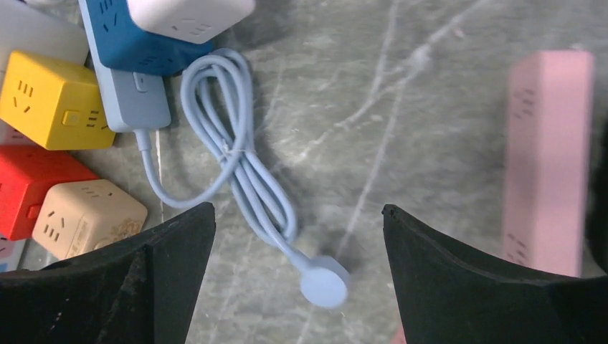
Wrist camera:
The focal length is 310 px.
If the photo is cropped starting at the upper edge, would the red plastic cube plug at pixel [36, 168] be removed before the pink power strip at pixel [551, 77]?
No
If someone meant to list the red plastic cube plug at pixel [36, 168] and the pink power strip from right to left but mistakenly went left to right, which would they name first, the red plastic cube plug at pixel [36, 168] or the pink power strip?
The red plastic cube plug
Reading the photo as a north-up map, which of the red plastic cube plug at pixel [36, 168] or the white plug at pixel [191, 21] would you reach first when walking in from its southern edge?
The red plastic cube plug
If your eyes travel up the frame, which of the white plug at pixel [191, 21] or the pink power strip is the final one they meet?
The white plug
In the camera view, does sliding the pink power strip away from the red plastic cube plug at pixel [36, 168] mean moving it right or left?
Right
